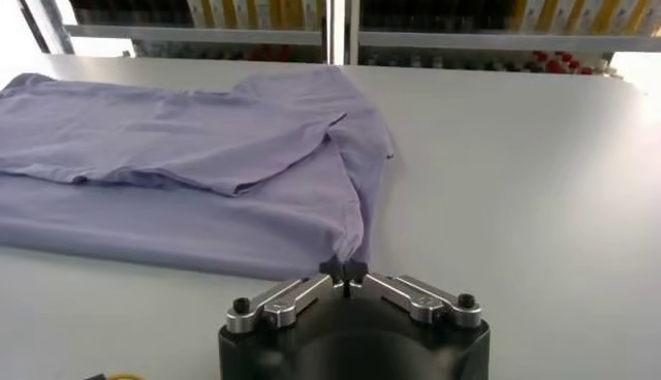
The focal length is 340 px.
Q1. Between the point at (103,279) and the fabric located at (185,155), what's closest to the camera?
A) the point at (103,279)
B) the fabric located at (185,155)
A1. A

